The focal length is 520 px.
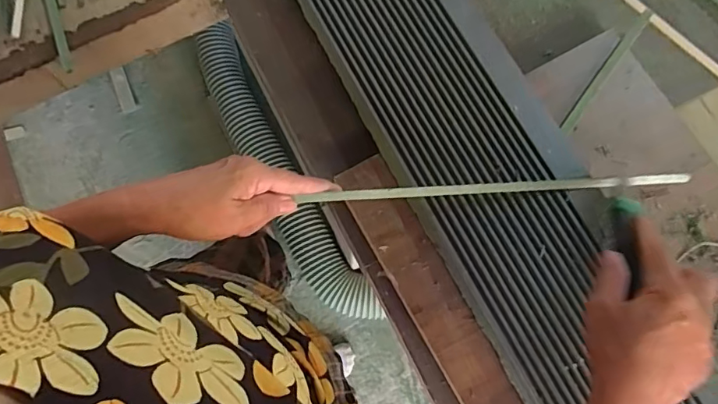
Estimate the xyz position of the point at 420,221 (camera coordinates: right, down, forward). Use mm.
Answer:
(56, 18, 478)

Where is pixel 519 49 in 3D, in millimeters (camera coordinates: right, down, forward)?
(164, -156, 539)

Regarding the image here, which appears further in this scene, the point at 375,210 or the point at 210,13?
the point at 210,13

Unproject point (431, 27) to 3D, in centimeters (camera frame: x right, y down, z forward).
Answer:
(6.9, -16.8, 50.4)

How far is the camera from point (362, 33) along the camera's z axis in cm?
51.9

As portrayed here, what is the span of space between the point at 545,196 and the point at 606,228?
2.17 inches

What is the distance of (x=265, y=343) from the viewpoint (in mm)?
354

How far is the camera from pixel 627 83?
507 millimetres

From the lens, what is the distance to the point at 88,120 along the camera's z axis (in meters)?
1.37

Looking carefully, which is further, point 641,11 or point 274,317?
point 641,11

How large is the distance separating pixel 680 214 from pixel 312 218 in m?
0.89

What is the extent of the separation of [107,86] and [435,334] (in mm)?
1234

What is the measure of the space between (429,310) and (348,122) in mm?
195

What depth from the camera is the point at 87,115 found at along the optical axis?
53.75 inches

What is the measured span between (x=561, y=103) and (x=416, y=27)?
15.6 cm

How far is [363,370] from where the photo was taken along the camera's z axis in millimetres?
1250

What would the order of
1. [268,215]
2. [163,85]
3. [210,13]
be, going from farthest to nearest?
[163,85] → [210,13] → [268,215]

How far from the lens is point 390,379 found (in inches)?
48.88

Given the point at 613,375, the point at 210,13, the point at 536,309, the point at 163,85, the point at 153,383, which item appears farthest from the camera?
the point at 163,85

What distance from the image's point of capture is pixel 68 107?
135.3cm

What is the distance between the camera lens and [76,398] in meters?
0.21

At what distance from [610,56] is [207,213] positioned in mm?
407

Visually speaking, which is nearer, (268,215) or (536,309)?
(268,215)
